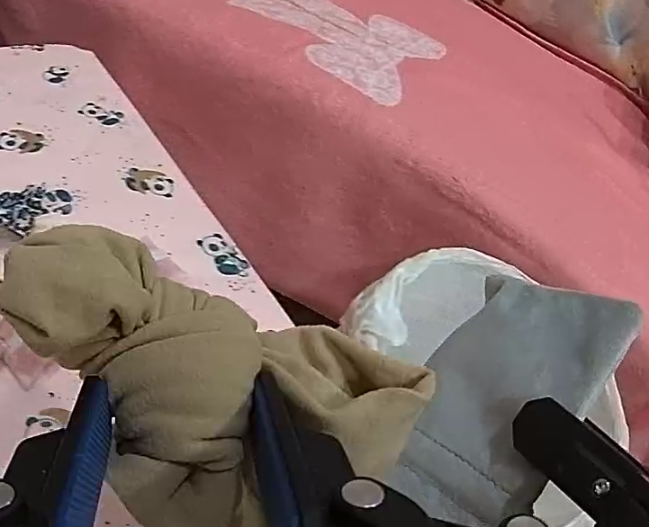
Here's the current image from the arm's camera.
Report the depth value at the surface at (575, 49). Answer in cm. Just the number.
94.8
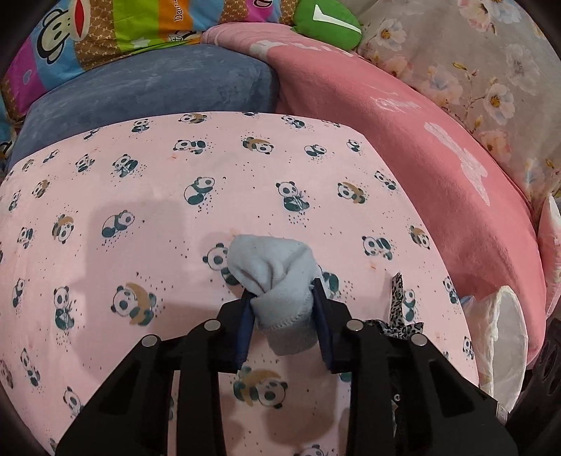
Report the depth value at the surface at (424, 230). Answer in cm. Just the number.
23.3
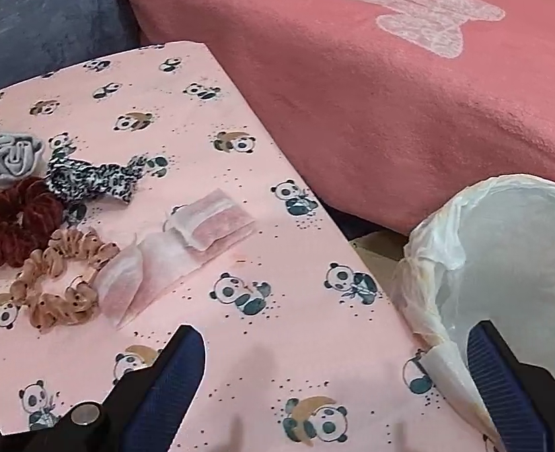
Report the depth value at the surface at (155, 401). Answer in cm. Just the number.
8.9
